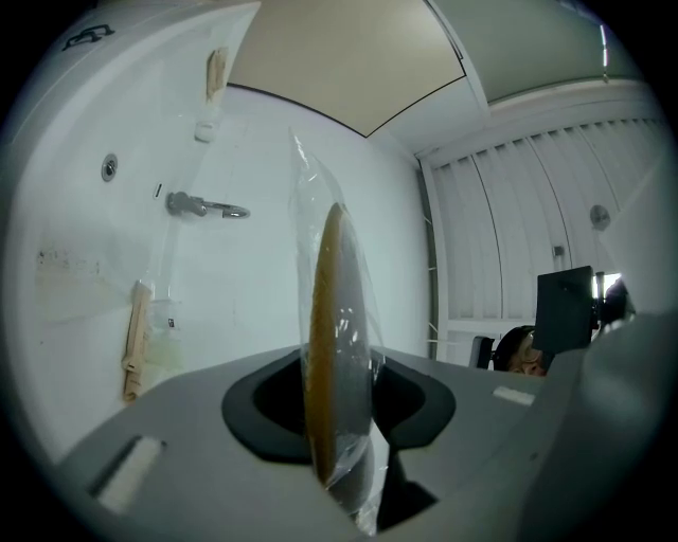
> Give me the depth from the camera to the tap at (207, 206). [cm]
roughly 39.7 cm
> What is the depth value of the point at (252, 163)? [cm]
roughly 54.6 cm
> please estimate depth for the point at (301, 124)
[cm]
roughly 71.2 cm
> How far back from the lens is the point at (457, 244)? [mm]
roughly 1415 mm
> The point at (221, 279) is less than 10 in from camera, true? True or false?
false
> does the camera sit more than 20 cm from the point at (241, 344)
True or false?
true
